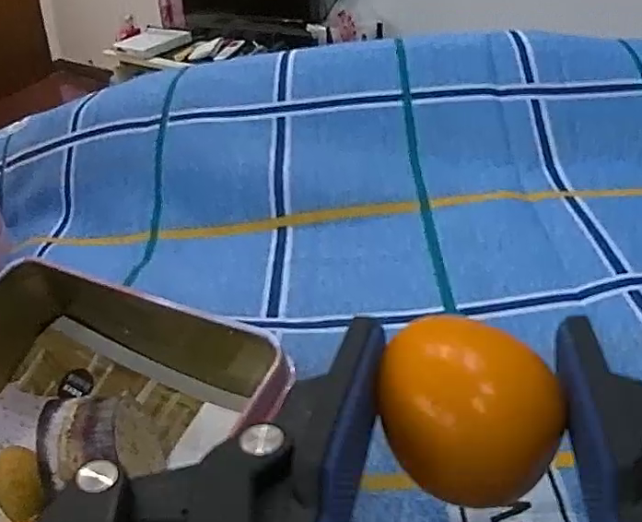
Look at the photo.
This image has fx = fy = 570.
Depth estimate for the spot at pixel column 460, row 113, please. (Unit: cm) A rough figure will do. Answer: 32 cm
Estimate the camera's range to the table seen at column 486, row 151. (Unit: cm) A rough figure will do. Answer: 31 cm
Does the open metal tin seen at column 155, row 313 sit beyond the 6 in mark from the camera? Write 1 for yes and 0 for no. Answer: 1
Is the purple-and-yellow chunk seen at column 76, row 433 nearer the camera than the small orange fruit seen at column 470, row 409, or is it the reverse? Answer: the small orange fruit
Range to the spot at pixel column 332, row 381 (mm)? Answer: 99 mm
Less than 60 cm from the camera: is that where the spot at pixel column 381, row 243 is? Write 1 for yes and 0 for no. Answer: 1
